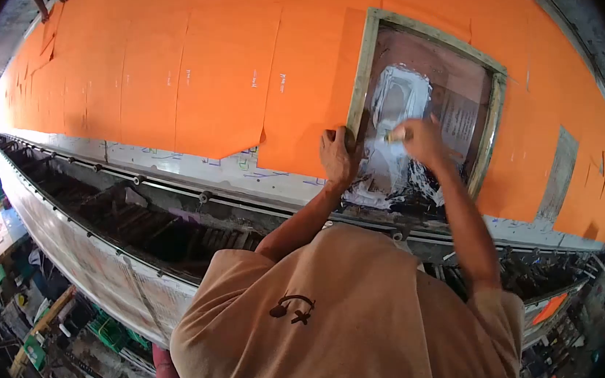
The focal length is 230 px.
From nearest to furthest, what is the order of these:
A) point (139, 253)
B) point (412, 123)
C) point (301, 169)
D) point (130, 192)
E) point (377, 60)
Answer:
point (412, 123)
point (377, 60)
point (301, 169)
point (139, 253)
point (130, 192)

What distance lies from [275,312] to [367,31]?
577 mm

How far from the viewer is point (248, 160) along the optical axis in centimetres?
62.7

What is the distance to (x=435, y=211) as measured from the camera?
0.612 metres

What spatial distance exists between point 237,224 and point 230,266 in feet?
4.437

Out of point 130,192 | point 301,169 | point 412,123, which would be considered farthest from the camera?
point 130,192

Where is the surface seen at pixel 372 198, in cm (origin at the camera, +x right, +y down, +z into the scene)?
(20.1, 2.8, 62.4)

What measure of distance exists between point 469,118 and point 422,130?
0.273 metres

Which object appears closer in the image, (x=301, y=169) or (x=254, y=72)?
(x=254, y=72)

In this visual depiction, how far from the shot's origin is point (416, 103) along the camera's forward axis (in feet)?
1.672

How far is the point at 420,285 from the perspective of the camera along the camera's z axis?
0.303 meters

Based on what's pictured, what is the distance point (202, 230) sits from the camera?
1.532 meters

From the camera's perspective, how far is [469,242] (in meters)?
0.314

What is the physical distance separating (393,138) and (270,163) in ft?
1.106

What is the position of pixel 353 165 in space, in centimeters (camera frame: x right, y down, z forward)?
(12.3, -5.6, 52.9)

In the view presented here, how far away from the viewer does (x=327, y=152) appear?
1.744ft

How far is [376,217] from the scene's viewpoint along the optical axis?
61.9cm

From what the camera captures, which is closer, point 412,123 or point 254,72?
point 412,123

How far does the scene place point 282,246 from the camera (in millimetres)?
415

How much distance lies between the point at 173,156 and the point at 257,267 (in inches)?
20.91

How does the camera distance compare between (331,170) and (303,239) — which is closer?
(303,239)

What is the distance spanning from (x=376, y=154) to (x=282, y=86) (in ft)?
1.011

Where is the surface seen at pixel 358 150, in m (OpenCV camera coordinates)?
(0.137, -0.095, 0.532)
